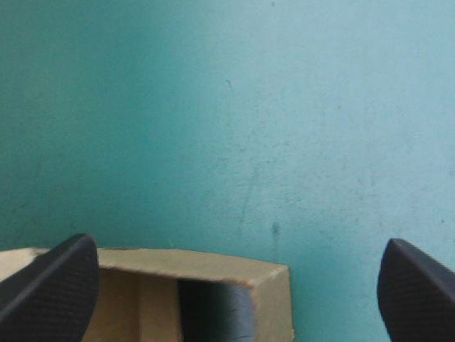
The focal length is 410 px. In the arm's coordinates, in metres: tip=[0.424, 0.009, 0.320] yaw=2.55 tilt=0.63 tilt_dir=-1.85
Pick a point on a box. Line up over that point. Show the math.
Box: at (219, 301)
Where the gripper would land: (295, 260)
Offset right in the picture: about -0.064 m
Offset up in the picture: about -0.035 m
Picture right, in the arm's axes = (cos(yaw), sin(yaw)) = (cos(2.55), sin(2.55)) = (-0.830, 0.558)
Picture up, in the arm's axes = (-sin(yaw), cos(yaw)) = (-0.558, -0.830)
Move = offset right * picture right + offset up * picture up = -0.064 * (-0.830, 0.558) + (-0.035) * (-0.558, -0.830) = (0.073, -0.007) m
Goal = tip + move = (0.424, 0.009) + (0.073, -0.007) = (0.497, 0.002) m
Distance to move = sqrt(0.073^2 + (-0.007)^2) = 0.073 m
Lined up before the move (within 0.02 m)? 0.073 >= 0.02, so no
